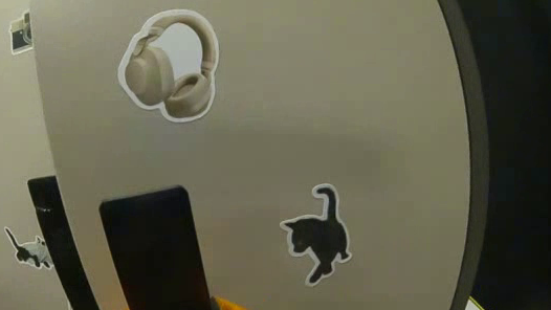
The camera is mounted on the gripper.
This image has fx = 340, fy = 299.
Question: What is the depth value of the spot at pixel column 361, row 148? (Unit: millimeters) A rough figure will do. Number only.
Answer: 164

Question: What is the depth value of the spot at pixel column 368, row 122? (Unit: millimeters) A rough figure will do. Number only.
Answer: 163

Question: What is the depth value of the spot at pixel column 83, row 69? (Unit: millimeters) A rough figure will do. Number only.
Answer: 130

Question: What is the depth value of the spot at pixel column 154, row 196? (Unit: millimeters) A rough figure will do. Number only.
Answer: 110

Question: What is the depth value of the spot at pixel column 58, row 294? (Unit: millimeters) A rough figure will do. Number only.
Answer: 157

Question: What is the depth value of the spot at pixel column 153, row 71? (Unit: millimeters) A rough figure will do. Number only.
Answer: 139

